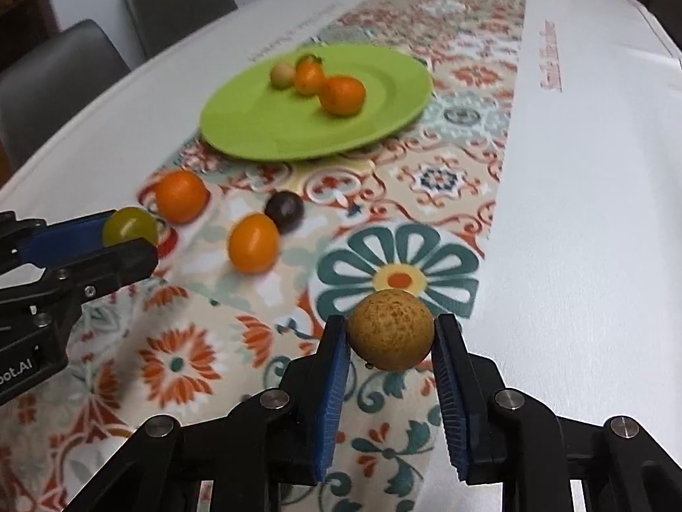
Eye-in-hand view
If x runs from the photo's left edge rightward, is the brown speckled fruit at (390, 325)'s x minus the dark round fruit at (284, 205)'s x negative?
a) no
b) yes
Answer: a
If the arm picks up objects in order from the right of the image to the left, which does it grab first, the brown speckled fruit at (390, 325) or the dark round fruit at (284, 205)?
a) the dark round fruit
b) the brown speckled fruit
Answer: b
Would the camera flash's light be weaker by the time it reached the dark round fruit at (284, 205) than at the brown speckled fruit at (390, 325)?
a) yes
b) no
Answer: a
